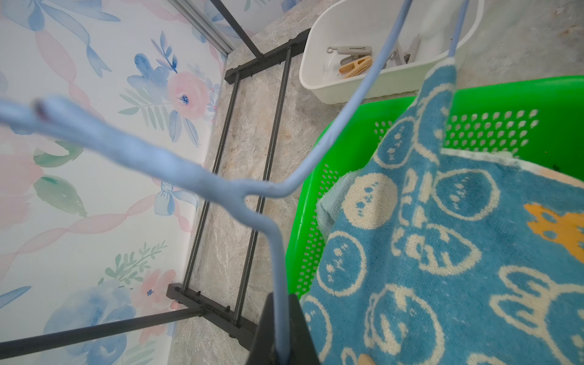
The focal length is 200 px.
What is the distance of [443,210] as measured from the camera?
0.167 meters

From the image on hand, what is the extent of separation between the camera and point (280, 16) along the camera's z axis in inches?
23.16

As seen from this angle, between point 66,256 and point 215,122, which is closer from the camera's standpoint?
point 66,256

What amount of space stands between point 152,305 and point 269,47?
0.687 m

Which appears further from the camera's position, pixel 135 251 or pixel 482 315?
pixel 135 251

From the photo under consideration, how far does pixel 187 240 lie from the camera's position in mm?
561

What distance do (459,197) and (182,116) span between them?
0.646m

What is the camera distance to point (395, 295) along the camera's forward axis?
123 millimetres

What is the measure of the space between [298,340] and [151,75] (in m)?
0.673

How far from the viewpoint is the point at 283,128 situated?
0.451 m

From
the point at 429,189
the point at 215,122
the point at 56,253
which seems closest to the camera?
the point at 429,189

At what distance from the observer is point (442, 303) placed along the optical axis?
0.144m

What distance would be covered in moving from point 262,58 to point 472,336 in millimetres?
600

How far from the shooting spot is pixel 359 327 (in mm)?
146

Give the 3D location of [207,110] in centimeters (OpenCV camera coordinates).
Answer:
(-25.9, -22.9, 66.3)

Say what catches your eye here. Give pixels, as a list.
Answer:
- pale blue wire hanger [176, 172]

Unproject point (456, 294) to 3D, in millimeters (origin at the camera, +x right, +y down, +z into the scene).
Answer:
(118, 71, 143)

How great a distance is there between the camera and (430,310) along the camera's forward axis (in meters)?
0.145
